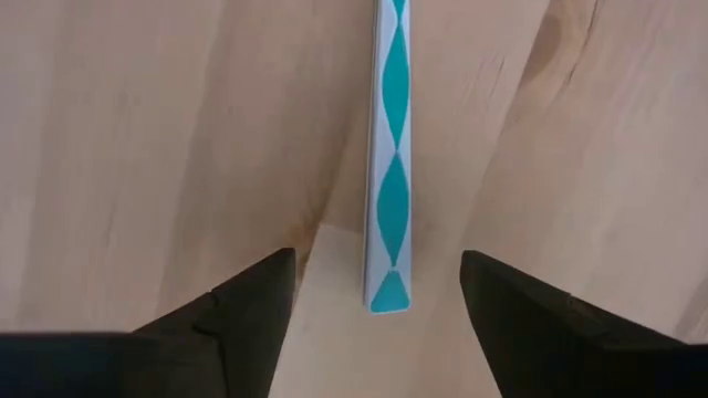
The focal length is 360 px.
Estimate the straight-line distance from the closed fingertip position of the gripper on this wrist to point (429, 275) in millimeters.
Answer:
20

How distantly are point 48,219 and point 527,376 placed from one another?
0.146m

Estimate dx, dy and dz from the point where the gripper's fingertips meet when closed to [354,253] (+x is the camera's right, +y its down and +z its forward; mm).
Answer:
(-9, -1, 9)

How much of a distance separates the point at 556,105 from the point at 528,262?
51 mm

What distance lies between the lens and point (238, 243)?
118 millimetres

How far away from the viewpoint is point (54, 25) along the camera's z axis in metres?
0.105

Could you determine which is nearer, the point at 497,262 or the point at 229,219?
the point at 497,262

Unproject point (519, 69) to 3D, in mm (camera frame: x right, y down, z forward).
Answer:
(51, -40, 108)

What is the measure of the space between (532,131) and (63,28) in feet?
0.474

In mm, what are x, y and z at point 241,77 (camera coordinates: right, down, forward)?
(-33, -37, 108)

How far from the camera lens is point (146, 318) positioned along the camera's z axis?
0.402 ft

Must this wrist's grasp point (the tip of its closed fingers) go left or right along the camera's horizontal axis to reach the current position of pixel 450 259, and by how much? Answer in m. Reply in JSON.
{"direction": "right", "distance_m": 0.022}

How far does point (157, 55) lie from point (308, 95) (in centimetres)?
4.6

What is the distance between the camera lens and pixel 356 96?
109mm

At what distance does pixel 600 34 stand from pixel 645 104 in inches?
1.03

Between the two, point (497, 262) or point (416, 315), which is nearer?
point (497, 262)

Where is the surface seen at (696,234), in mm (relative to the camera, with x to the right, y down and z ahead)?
(114, 11, 118)

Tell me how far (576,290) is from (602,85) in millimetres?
67

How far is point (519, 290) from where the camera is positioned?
7.9 centimetres

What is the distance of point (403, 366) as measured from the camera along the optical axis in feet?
0.414

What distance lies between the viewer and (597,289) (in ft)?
0.397

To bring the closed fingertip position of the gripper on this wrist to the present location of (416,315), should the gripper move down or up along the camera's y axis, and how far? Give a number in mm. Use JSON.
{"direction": "down", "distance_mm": 20}

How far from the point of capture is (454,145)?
0.367 feet

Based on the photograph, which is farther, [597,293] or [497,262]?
[597,293]

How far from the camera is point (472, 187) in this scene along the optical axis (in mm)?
114
